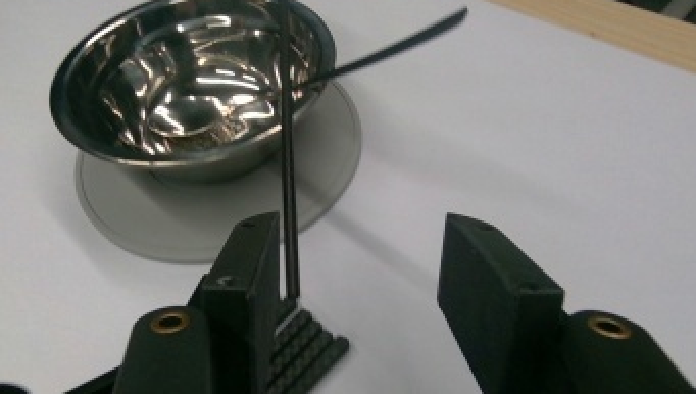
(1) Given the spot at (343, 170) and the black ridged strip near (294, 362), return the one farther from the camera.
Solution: spot at (343, 170)
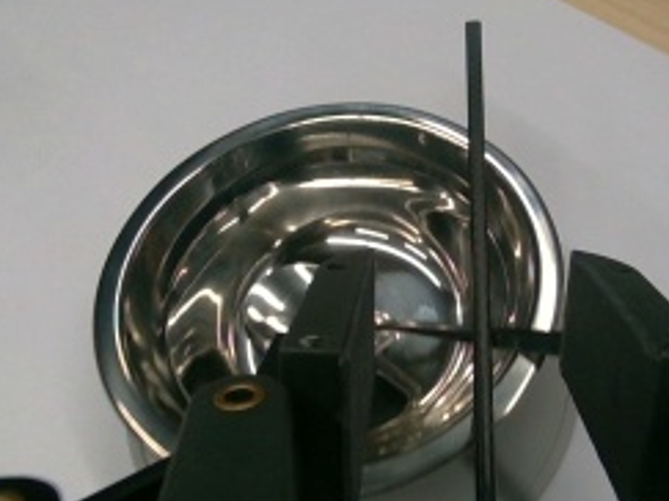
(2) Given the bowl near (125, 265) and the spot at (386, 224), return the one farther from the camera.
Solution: spot at (386, 224)
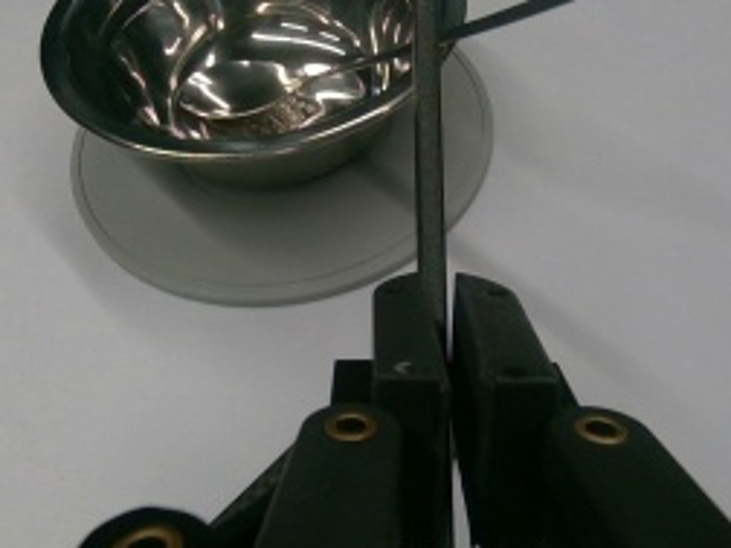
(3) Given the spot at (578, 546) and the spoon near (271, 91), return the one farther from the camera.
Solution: spoon near (271, 91)
